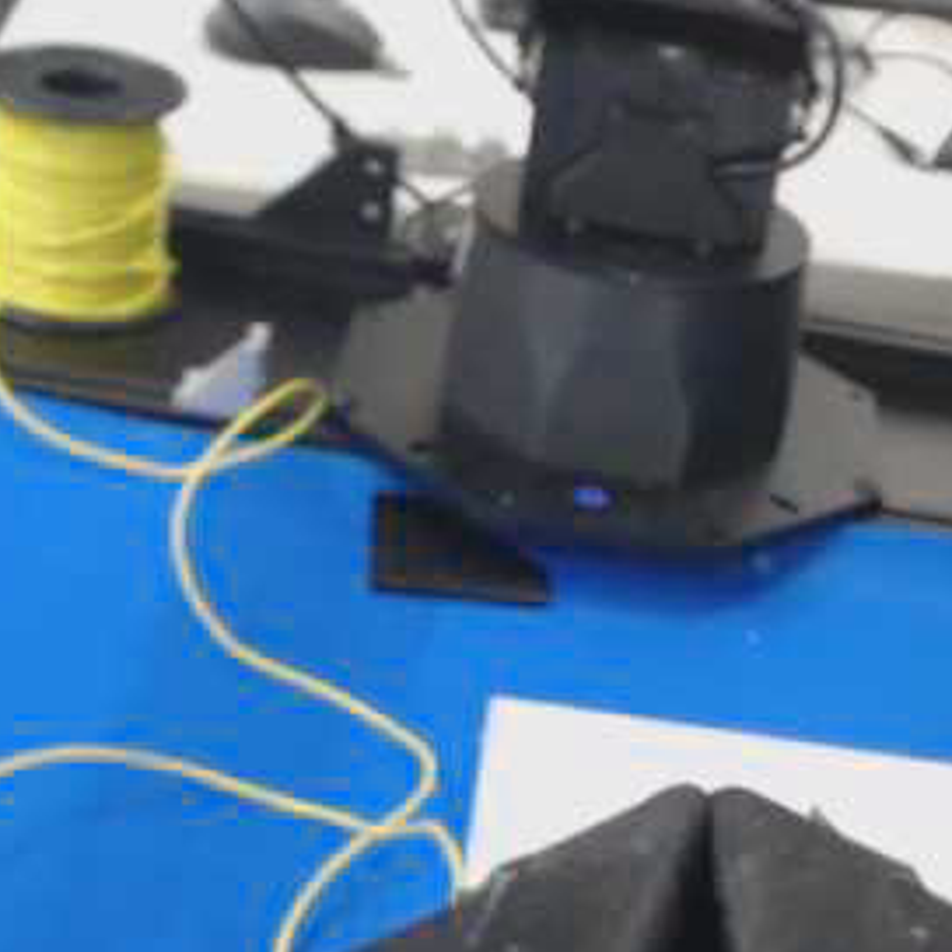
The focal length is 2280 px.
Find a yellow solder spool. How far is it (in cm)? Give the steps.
Position in the image: (89, 187)
Opposite edges: (70, 327), (85, 48)
Size in pixels = √((85 - 70)² + (327 - 48)²) = 279 px
Real size ≈ 10.6 cm
Distance from the camera = focal length · real size / size in pixels = 2280 · 10.6 / 279 = 86.6 cm
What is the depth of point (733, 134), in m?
0.695
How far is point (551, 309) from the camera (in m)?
0.733
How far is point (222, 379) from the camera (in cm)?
84.0
